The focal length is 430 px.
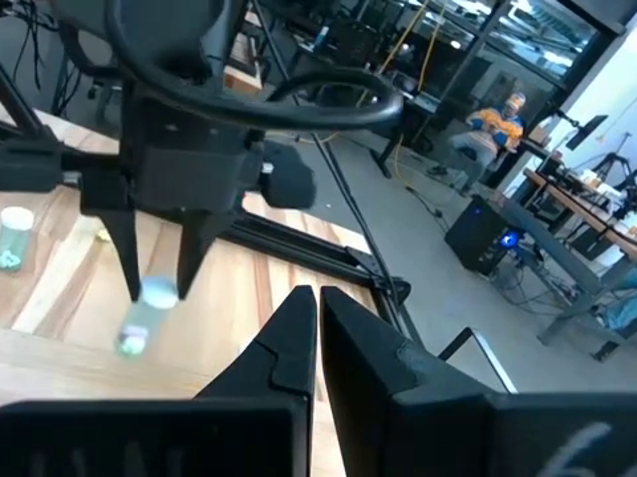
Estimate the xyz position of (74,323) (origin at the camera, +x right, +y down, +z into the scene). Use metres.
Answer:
(-0.231, 0.081, 0.392)

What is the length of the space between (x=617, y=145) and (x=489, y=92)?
3.878 ft

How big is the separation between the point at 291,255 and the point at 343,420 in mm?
583

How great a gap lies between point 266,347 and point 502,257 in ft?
11.812

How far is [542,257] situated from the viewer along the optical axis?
3622 mm

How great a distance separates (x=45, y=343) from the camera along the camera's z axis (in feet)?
1.028

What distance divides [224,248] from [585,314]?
3392 mm

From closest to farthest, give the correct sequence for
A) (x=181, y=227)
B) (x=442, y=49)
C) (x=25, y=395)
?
(x=25, y=395)
(x=181, y=227)
(x=442, y=49)

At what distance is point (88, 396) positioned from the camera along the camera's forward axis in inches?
11.77

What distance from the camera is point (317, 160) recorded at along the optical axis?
3617 mm

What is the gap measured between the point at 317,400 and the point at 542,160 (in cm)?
393.9

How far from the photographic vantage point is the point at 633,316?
324.7cm

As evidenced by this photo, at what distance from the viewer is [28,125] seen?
0.501m

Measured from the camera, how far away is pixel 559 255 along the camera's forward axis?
3206 mm

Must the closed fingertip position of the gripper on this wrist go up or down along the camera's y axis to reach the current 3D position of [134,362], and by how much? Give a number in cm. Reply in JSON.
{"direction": "down", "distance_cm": 8.3}

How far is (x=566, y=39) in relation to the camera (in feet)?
14.070

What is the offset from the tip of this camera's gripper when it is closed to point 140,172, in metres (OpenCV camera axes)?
(-0.085, -0.048, 0.086)

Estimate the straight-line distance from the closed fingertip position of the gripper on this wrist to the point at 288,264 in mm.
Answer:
558

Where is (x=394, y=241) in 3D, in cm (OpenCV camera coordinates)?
(53.3, 2.2, 314.0)

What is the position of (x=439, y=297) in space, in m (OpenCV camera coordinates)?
(0.747, 0.366, 2.768)

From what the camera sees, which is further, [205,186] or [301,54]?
[301,54]

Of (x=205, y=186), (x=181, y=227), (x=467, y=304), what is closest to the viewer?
(x=205, y=186)

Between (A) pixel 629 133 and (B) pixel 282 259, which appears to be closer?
(B) pixel 282 259

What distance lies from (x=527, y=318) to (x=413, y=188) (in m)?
1.661

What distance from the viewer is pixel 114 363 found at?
0.330m

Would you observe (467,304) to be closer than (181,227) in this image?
No

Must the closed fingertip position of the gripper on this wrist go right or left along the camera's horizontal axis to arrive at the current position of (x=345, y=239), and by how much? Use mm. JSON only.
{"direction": "right", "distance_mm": 47}
